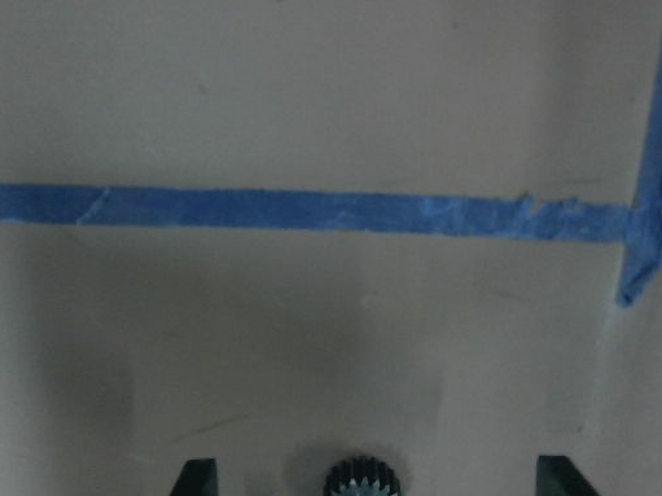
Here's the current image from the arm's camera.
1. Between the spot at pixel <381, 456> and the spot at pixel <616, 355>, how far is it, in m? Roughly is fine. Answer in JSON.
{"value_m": 0.07}
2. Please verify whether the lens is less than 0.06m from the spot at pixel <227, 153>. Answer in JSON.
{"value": false}
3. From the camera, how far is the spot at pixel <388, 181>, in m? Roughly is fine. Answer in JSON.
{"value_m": 0.15}
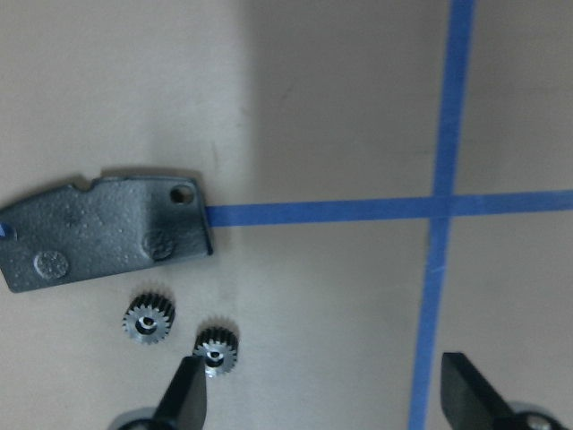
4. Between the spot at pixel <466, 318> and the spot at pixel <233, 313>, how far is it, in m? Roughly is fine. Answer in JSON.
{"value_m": 0.12}
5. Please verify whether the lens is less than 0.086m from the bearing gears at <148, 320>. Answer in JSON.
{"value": false}
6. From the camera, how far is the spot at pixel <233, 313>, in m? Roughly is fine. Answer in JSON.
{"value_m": 0.20}
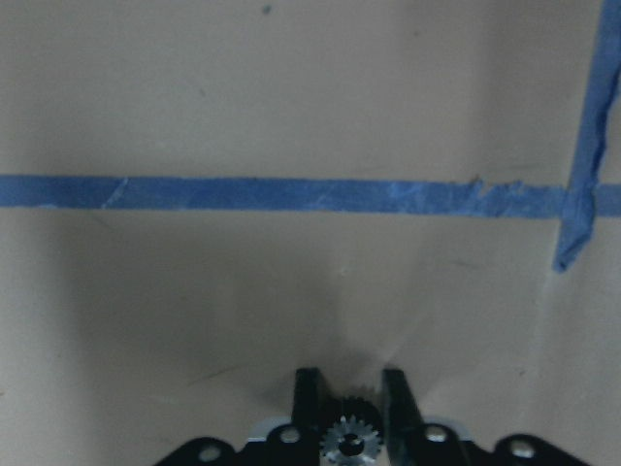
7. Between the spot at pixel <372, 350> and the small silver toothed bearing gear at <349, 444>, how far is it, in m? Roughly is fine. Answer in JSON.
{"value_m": 0.03}
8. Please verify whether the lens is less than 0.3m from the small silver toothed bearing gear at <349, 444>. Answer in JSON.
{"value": true}
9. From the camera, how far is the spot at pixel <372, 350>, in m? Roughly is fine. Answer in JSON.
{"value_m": 0.15}
